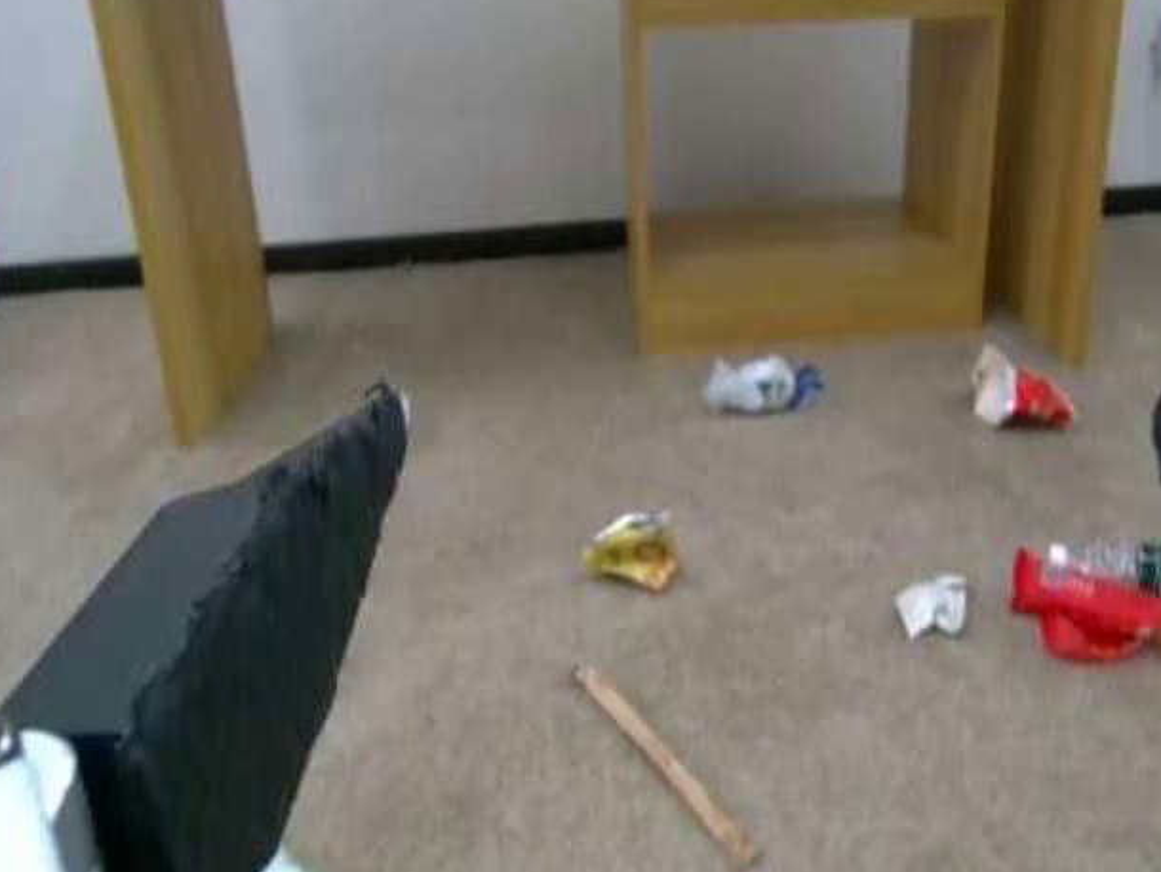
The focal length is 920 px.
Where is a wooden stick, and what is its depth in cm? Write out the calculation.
Location: (665, 764)
Opposite edges: (581, 666), (750, 862)
Span in the image = √((750 - 581)² + (862 - 666)²) = 259 px
Actual span ≈ 23.1 cm
Distance = focal length × actual span / span in the image = 920 × 23.1 / 259 = 82.1 cm
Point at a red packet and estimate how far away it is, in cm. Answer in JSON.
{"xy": [1110, 610], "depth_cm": 88.8}
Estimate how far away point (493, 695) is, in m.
0.865
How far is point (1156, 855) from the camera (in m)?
0.706
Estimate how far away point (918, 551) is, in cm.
103.4
